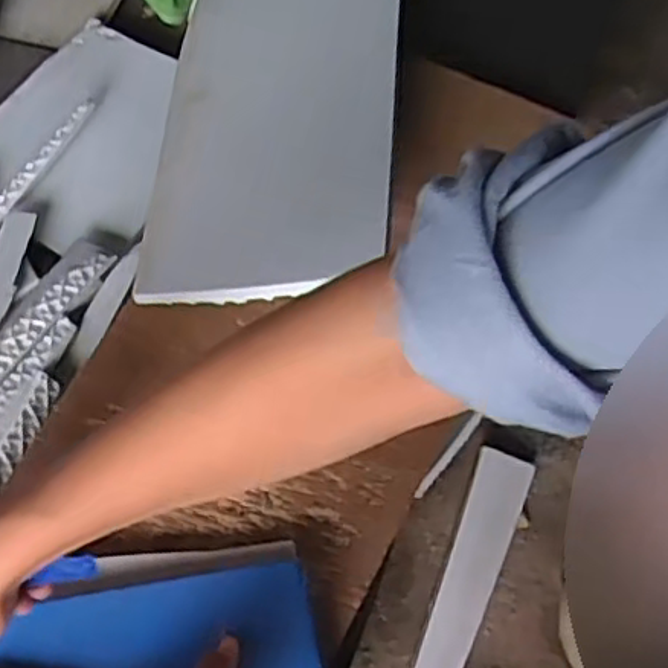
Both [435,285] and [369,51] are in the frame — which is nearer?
[435,285]

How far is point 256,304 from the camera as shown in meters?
0.555

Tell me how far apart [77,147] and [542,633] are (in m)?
0.480

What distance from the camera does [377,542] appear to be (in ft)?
1.790

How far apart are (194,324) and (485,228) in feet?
1.073

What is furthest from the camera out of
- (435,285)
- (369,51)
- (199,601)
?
(369,51)

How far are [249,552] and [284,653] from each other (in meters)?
0.059

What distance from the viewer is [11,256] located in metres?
0.602

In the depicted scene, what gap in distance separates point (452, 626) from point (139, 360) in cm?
27.5

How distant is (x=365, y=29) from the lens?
27.68 inches

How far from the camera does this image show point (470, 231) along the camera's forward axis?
0.267 meters

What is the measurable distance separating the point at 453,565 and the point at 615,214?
41.7 cm

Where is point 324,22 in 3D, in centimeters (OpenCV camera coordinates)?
(-1.1, -25.0, 71.2)

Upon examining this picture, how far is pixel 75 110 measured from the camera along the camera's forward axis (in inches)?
26.27

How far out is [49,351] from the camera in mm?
577

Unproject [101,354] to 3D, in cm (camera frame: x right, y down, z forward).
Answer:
(-15.4, 1.4, 56.0)

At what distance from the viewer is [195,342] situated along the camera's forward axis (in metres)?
0.565

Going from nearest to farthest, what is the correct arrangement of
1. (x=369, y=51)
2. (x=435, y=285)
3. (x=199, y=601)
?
(x=435, y=285), (x=199, y=601), (x=369, y=51)

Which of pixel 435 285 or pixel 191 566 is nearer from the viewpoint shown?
pixel 435 285

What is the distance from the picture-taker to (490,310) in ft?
0.865

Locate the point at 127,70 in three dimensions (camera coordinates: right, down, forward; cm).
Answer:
(-17.1, -21.7, 70.7)

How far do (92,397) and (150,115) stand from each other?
0.812 ft
